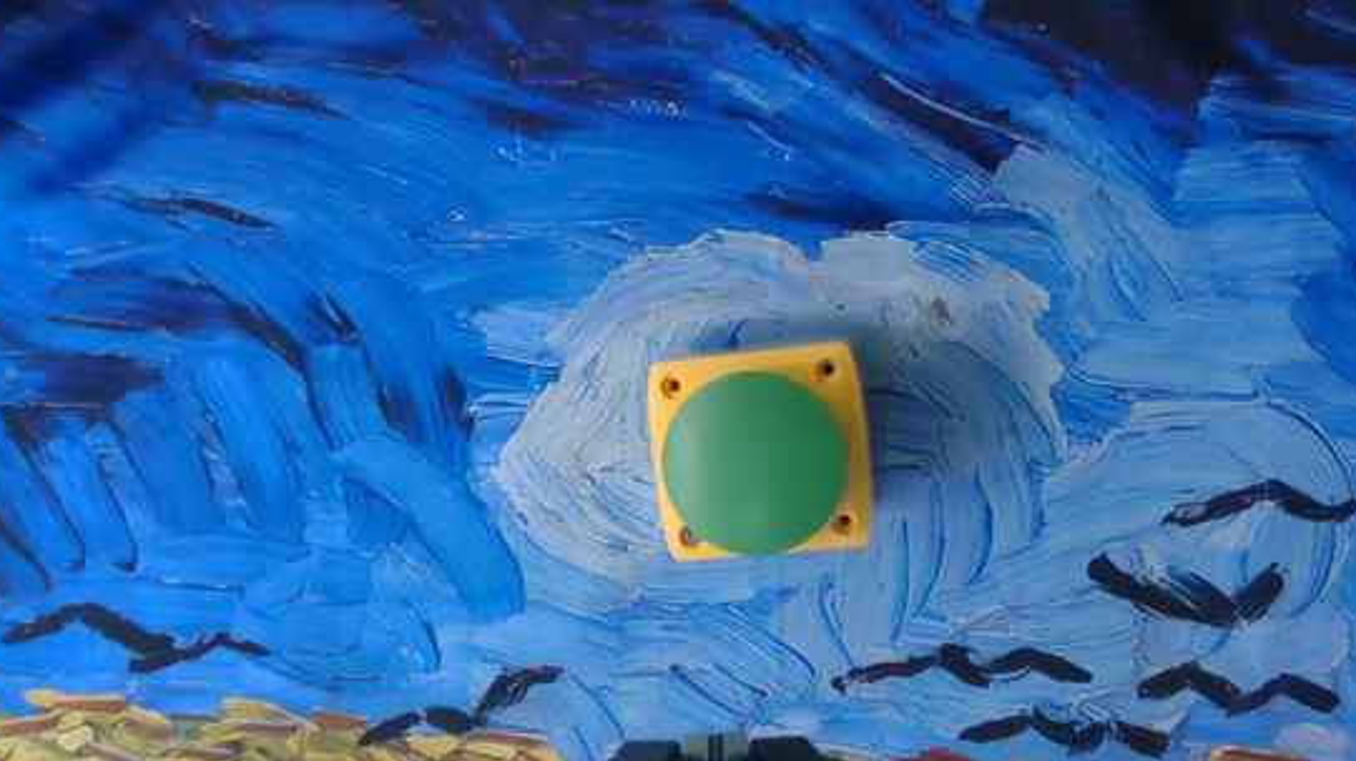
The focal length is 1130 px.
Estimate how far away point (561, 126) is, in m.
0.43
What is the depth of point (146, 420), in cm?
47.0
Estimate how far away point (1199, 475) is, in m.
0.42
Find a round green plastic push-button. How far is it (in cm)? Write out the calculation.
Position in the image: (754, 453)
Edge pixels: (754, 372), (754, 553)
Span in pixels = 553 - 372 = 181 px
Real span ≈ 5.7 cm
Depth = focal length · real span / span in pixels = 1130 · 5.7 / 181 = 35.6 cm
